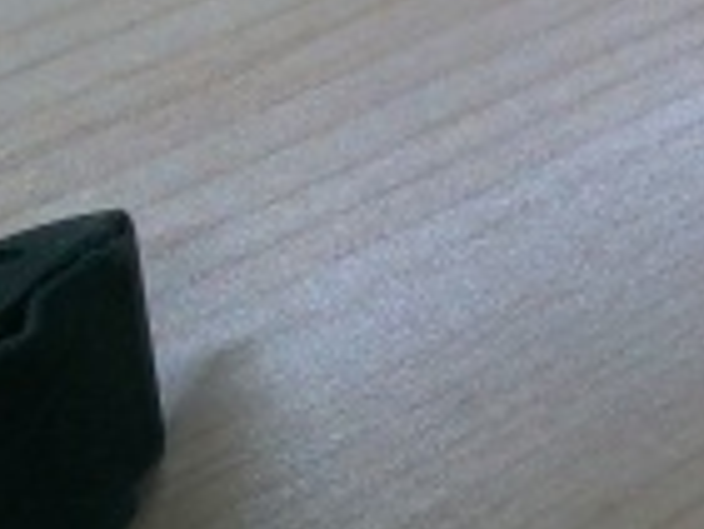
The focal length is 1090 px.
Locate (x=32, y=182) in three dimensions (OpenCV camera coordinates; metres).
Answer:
(-0.031, -0.009, 0.117)

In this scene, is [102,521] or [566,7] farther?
[566,7]

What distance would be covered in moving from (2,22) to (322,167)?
41 millimetres

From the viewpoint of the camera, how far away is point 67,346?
8.0cm

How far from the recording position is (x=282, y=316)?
106mm

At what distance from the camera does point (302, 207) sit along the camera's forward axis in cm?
11.0

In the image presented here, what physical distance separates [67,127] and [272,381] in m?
0.036

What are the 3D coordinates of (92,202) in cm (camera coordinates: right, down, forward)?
(-2.5, -0.6, 11.5)

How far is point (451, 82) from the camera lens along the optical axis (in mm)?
113

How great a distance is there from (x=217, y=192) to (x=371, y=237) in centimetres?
1.7

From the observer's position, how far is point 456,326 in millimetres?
103

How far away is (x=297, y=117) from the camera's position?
114 millimetres

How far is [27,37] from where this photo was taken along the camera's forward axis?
0.407 feet

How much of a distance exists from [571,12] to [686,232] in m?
0.028

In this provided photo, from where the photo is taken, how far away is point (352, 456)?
0.328 ft

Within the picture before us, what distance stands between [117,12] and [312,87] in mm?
24

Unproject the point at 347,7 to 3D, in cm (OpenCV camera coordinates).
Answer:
(0.0, -2.8, 11.9)

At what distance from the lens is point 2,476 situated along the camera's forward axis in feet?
0.243

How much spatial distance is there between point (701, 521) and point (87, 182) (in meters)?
0.068

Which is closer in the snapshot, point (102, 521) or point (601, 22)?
point (102, 521)
